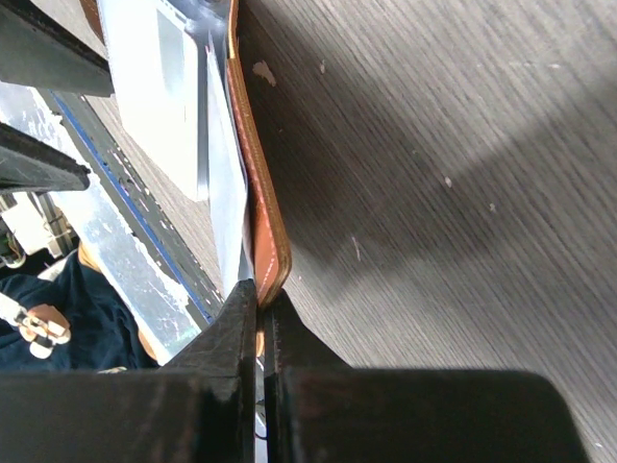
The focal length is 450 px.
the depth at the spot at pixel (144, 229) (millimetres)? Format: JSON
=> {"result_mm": 362}
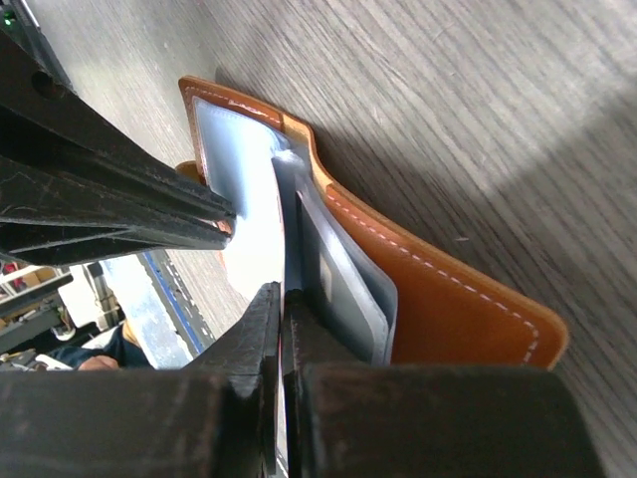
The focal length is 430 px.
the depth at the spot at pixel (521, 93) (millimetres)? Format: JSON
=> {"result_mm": 77}
